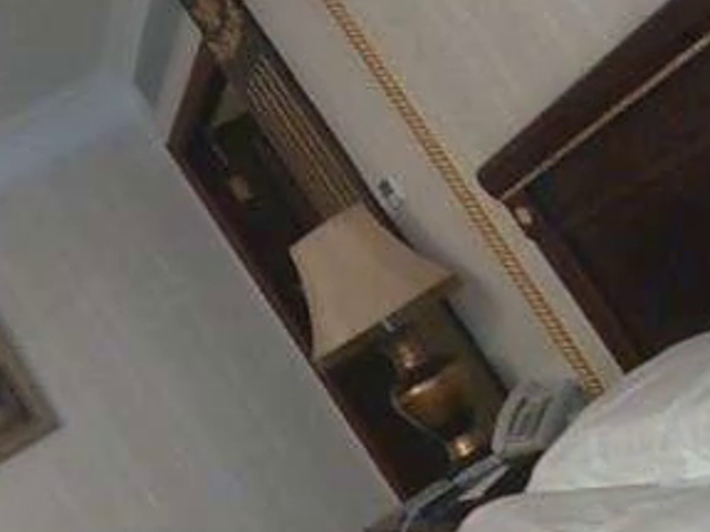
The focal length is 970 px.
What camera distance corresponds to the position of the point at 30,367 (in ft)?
11.469

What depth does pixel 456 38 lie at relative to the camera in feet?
7.209

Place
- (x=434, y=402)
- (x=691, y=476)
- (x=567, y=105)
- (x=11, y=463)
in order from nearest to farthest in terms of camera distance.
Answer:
(x=691, y=476) → (x=567, y=105) → (x=434, y=402) → (x=11, y=463)

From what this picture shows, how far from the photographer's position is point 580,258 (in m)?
2.134

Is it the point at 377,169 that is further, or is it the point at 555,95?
the point at 377,169

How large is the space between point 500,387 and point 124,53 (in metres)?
1.989

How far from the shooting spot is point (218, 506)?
3.571 metres

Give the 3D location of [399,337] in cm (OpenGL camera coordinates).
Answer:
(11.1, -19.1, -257.8)

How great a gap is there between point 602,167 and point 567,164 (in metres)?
0.091

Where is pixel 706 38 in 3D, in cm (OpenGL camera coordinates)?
(53.1, 34.4, -164.0)

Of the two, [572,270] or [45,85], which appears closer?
[572,270]

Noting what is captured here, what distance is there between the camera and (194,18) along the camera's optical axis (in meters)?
3.086

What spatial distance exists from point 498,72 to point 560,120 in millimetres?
241

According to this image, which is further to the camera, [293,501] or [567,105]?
[293,501]

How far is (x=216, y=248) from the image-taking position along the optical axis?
388.6 cm

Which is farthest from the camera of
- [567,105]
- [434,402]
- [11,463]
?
[11,463]

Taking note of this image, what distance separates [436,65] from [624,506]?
4.200 ft

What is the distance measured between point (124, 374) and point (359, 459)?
97.9 centimetres

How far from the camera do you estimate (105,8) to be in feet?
11.392

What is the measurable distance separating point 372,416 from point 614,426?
2095 millimetres

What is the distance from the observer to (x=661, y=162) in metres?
1.837

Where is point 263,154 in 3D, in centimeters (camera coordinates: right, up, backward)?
(-35.6, 42.0, -375.4)

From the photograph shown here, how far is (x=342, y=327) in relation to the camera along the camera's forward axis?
247.9 centimetres
